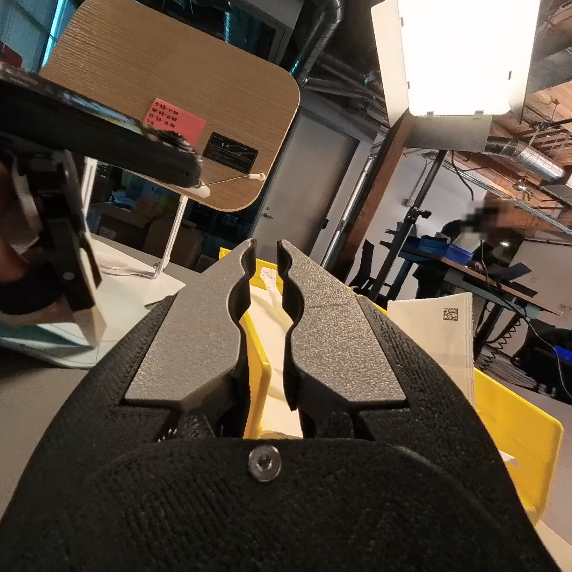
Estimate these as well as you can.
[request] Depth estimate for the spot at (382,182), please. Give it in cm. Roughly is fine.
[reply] The camera is 283 cm from the spot at (382,182).
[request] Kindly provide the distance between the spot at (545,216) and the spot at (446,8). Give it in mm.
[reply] Close to 6175 mm.
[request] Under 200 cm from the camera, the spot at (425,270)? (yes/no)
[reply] no
